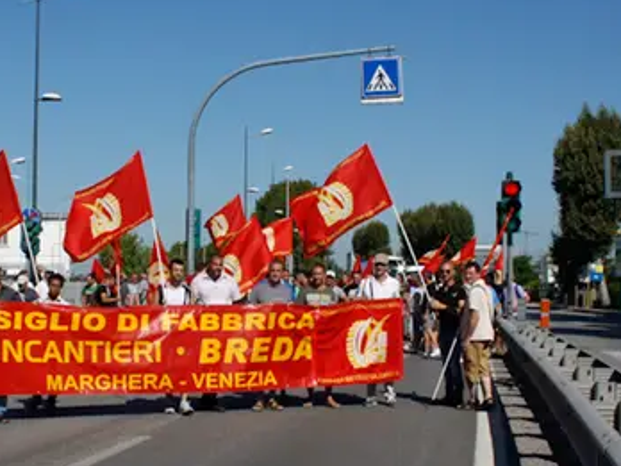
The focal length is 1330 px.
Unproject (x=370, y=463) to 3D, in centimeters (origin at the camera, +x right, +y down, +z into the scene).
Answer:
(49, 191, 1119)

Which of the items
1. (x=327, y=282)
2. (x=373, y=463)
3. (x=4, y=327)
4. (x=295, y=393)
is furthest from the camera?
(x=327, y=282)

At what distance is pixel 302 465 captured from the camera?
11.0m

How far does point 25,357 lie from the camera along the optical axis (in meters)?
14.8

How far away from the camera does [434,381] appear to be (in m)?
20.9

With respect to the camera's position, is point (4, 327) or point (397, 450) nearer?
point (397, 450)

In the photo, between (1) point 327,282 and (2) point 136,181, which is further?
(1) point 327,282

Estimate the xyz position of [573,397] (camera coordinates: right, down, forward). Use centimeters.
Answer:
(199, 125, 1040)

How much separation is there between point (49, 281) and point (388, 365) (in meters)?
4.30

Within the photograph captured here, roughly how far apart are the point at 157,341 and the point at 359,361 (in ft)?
8.42

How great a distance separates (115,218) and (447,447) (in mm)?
7915

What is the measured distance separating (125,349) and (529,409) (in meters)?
5.17

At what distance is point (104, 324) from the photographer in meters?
15.3

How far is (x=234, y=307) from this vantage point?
16040 mm

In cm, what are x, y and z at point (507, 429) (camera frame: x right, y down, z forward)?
(206, 207, 1431)

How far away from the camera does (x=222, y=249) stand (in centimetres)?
3541

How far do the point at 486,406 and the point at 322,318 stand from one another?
2.25 metres

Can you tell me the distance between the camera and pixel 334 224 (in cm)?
2079

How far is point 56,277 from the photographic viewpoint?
16.2m

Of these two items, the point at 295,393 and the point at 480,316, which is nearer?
the point at 480,316

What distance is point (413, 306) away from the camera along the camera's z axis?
1212 inches

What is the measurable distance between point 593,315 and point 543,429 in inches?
2196

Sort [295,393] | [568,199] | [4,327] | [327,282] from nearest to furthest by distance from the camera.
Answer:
[4,327] < [295,393] < [327,282] < [568,199]
